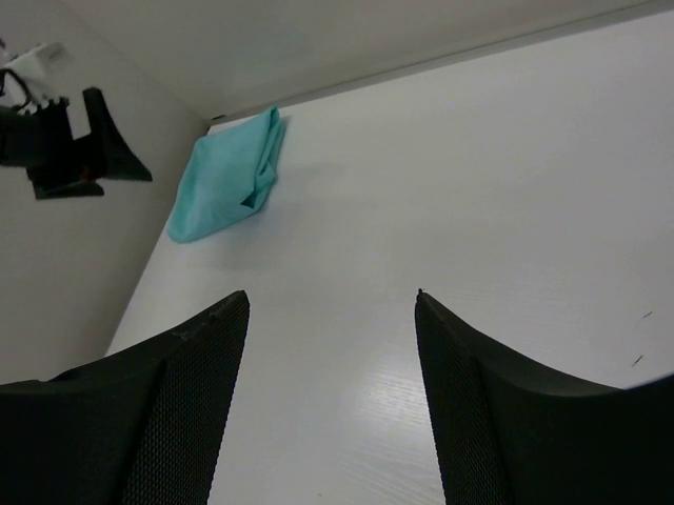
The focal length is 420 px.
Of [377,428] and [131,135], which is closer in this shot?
[377,428]

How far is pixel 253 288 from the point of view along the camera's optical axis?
1.859 feet

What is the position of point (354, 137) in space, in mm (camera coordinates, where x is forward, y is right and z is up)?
(590, 11, 160)

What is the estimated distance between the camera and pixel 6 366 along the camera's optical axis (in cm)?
64.9

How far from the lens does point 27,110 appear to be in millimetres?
428

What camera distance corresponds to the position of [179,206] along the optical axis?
0.734 meters

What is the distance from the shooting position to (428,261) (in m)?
0.434

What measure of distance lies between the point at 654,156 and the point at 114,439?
0.436m

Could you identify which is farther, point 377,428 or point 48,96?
point 48,96

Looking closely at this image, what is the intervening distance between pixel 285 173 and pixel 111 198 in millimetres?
369

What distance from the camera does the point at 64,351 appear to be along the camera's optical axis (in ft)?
2.341

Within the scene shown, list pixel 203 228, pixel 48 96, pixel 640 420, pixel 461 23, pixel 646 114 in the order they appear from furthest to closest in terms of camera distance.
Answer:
pixel 203 228
pixel 461 23
pixel 48 96
pixel 646 114
pixel 640 420

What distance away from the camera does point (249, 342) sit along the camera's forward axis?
20.68 inches

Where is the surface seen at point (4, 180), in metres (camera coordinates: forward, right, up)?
(0.640, -0.535, 0.108)

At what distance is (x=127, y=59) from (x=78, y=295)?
0.452 m

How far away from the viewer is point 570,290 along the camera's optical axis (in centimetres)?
34.6

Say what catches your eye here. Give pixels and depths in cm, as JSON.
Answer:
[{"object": "distant teal t-shirt", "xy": [228, 173], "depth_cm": 68.0}]

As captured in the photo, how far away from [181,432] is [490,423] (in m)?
0.066
